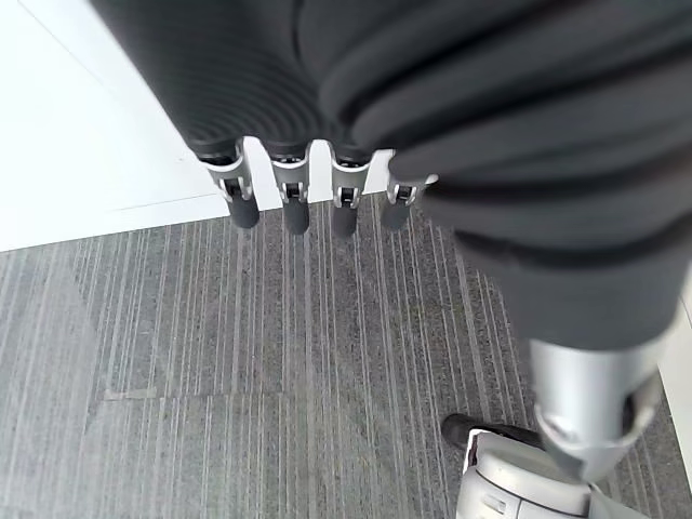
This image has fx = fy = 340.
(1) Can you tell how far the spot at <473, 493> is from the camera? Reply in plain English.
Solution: It's about 27.3 centimeters away.
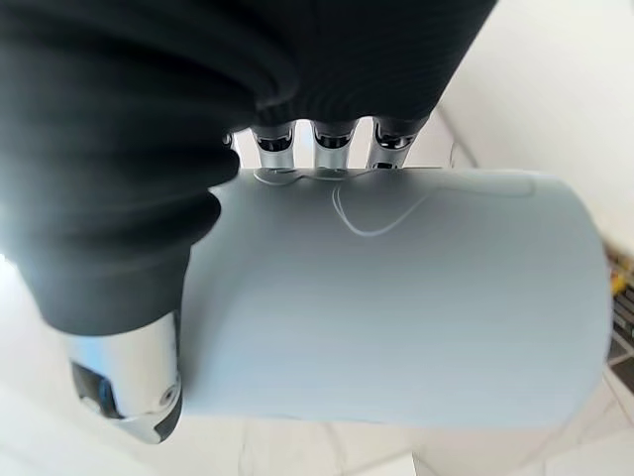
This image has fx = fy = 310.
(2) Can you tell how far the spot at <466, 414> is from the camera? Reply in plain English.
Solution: It's about 10.3 centimeters away.
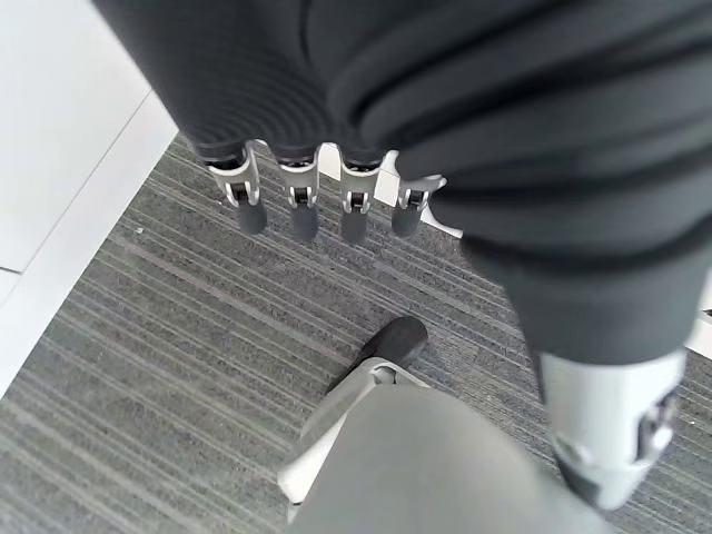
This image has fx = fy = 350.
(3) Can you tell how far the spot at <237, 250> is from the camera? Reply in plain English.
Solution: It's about 57.7 centimeters away.
